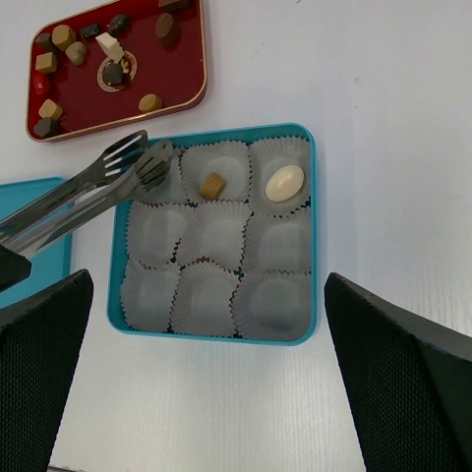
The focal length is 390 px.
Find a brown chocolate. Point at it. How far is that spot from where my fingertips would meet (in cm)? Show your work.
Where the fingertips would meet: pixel (206, 282), depth ≈ 14.9 cm
Brown chocolate: pixel (167, 29), depth ≈ 43.5 cm
Forward = object depth − fingertip depth = 43.5 − 14.9 = 28.6 cm
Right of the fingertips ≈ -5.0 cm
Down from the fingertips ≈ -25.3 cm
Distance = √(forward² + right² + down²) = √(28.6² + (-5.0)² + (-25.3)²) = 38.5 cm
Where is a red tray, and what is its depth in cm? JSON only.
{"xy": [171, 74], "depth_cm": 43.9}
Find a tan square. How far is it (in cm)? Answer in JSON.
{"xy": [45, 61], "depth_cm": 48.6}
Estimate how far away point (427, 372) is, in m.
0.08
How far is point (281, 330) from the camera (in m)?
0.34
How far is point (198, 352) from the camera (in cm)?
37.0
